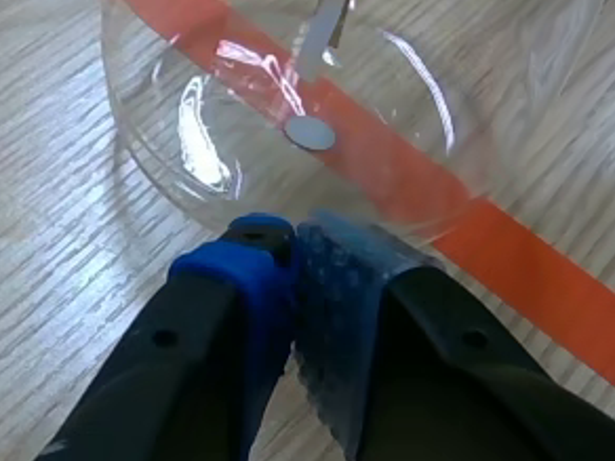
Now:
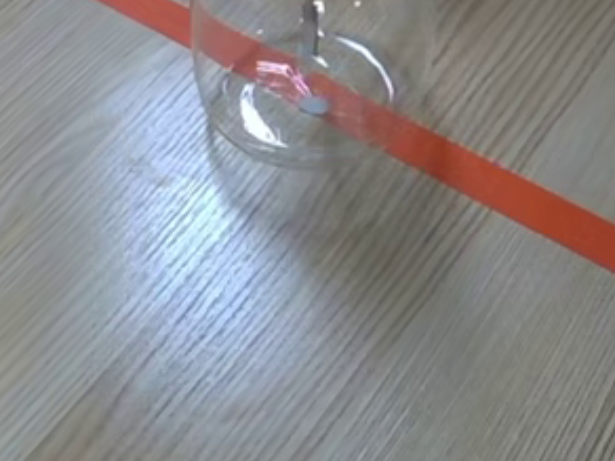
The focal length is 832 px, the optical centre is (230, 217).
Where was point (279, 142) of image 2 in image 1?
[236, 190]
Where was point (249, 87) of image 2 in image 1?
[199, 82]
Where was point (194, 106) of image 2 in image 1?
[96, 98]
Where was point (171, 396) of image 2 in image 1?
out of view
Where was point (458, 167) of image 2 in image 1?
[553, 291]
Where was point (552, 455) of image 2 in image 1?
out of view
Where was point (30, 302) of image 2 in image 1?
out of view
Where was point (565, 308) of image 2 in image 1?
out of view
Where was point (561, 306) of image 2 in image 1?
out of view
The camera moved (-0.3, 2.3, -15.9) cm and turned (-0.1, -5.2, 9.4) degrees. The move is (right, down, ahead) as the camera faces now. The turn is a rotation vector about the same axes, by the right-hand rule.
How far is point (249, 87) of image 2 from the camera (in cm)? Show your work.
Same point in image 1: (199, 82)
Lens distortion: small
Corrected for the turn = (199, 82) rotated by (0.1, 5.2, -9.4) degrees = (252, 81)
Shift in y = 81 - 87 = -6 px, too small to triangulate
Depth by eye ≈ 30.7 cm
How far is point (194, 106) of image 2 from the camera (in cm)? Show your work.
Same point in image 1: (96, 98)
Lens distortion: small
Corrected for the turn = (96, 98) rotated by (0.1, 5.2, -9.4) degrees = (155, 115)
Shift in x = 155 - 194 = -39 px
Pixels from centre = 155 - 230 = -75 px
Depth = (focal length * move right - pixels from centre * move ahead) / shift = (832 * (-0.3) - (-75) * (-15.9)) / (-39) = (-249.6 - 1192.5) / (-39) = -1442.1 / (-39) = 37.0 cm
